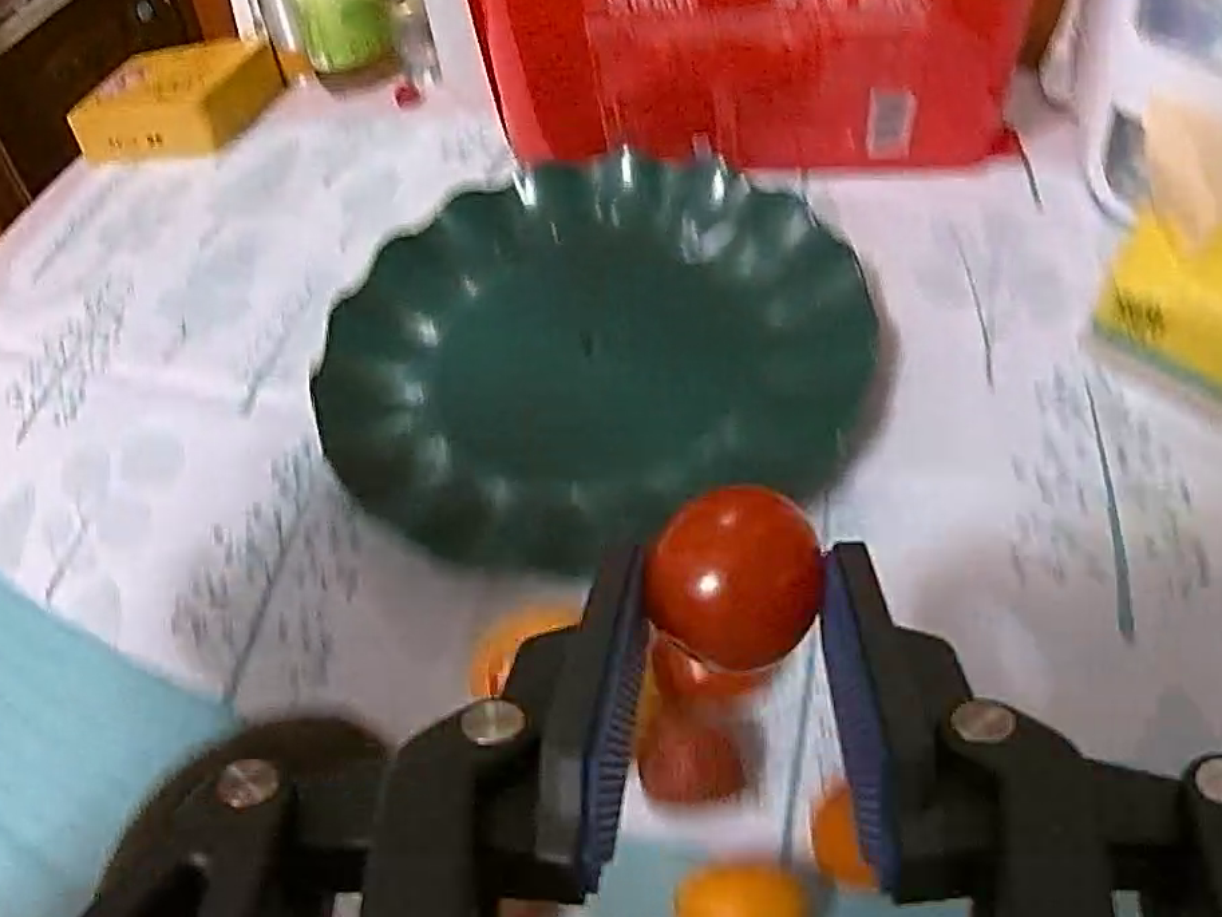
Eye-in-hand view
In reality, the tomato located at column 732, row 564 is 0.024 m wide.
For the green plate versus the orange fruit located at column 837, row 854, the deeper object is the green plate.
